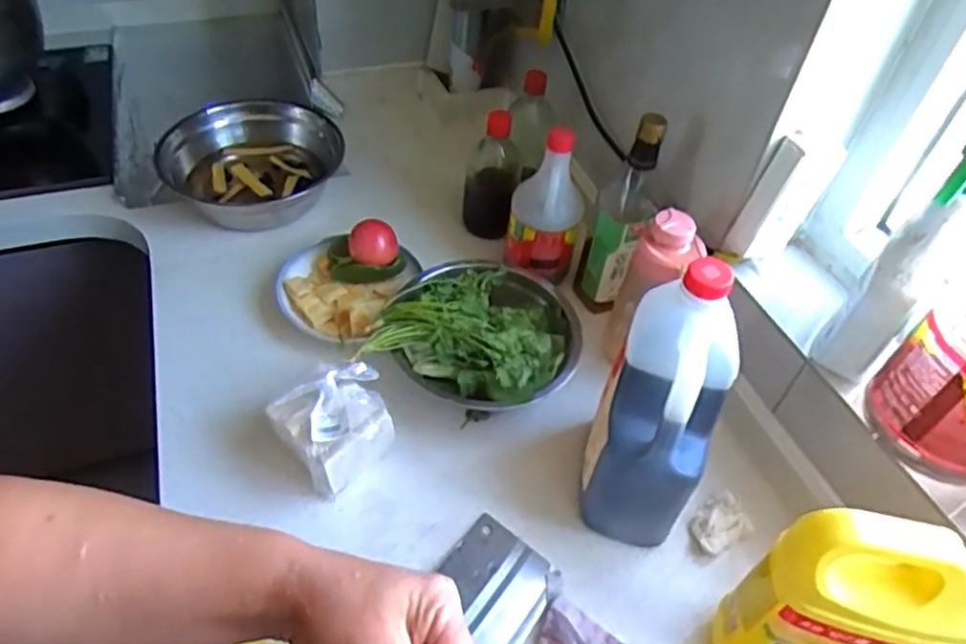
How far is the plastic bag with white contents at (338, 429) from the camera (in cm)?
64.1
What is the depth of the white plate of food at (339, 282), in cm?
80.8
